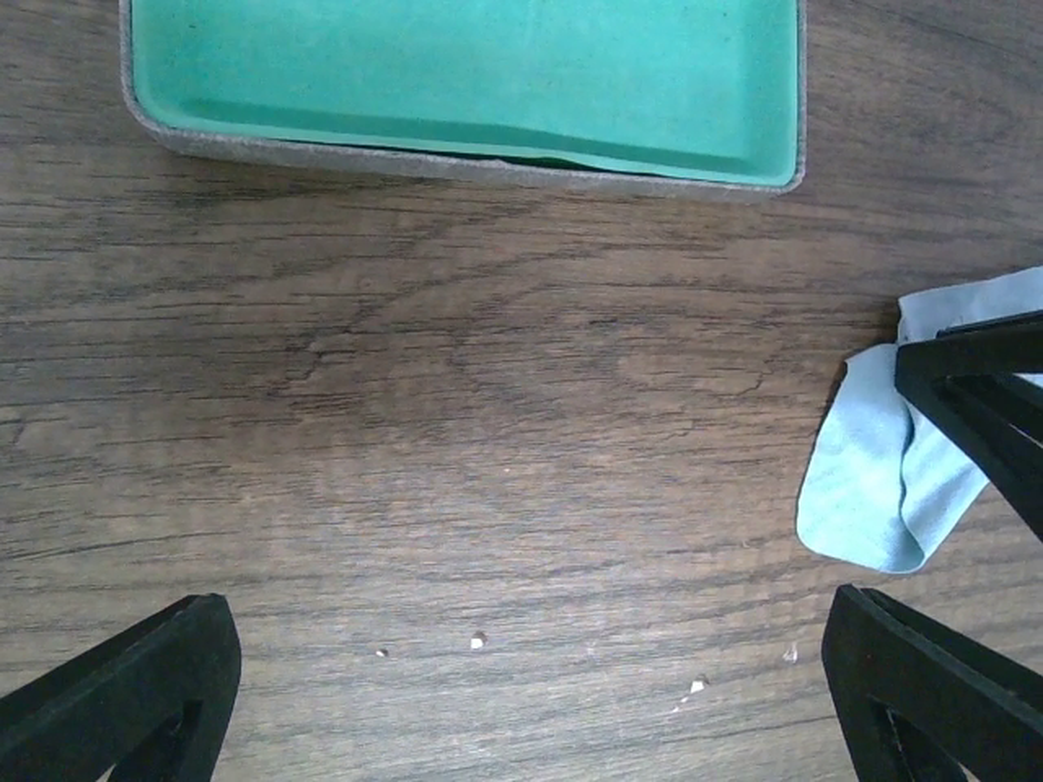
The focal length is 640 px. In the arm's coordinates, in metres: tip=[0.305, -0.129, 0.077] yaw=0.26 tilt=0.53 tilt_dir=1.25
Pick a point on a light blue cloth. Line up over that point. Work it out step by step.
Light blue cloth: at (888, 487)
Going straight down, the gripper lands at: (448, 534)
Offset right in the image ≈ 0.143 m
Offset up in the image ≈ 0.004 m
Image right, in the arm's axes = (cos(yaw), sin(yaw)) = (cos(0.26), sin(0.26)) = (0.966, 0.257)
Image up, in the arm's axes = (-sin(yaw), cos(yaw)) = (-0.257, 0.966)
Move = offset right × image right + offset up × image up = 0.143 × (0.966, 0.257) + 0.004 × (-0.257, 0.966) = (0.137, 0.041) m
Target = tip + move = (0.305, -0.129) + (0.137, 0.041) = (0.442, -0.088) m
Distance to move = √(0.137² + 0.041²) = 0.143 m
Lined up before moving (within 0.02 m)? 0.143 ≥ 0.02, so no
